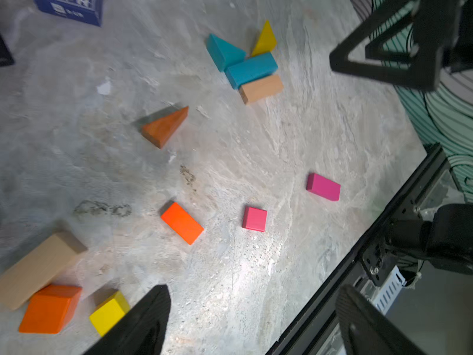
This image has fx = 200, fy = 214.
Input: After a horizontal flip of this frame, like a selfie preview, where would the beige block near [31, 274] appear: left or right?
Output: right
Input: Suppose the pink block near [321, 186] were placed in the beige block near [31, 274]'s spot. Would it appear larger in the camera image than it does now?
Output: yes
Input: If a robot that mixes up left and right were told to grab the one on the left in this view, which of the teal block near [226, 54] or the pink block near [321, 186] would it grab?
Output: the pink block
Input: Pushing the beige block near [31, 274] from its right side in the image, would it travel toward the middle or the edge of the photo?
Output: the edge
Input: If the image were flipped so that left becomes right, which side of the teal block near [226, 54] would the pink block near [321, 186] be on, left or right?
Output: left
